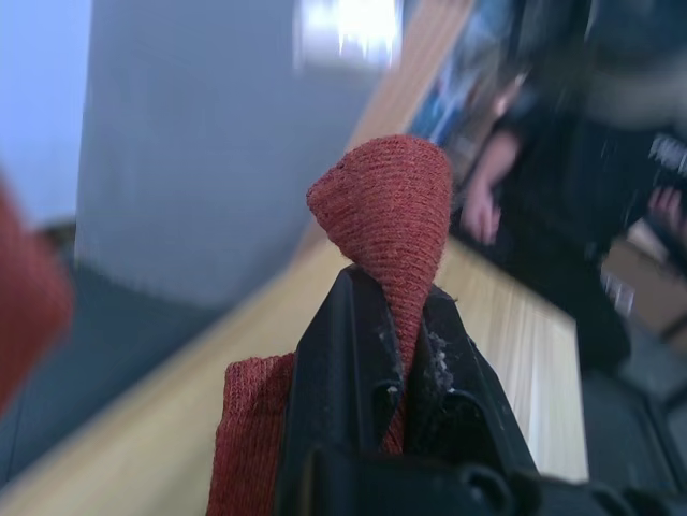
camera depth of the red sock @ <392, 230> - 7.5 cm
the point at <366, 252> observed depth - 7.7 cm
nearer of the point at <569, 447> and the point at <441, 356> - The point at <441, 356>
distance camera to the point at <404, 271> - 7.4 cm
depth at the point at <335, 220> - 8.8 cm
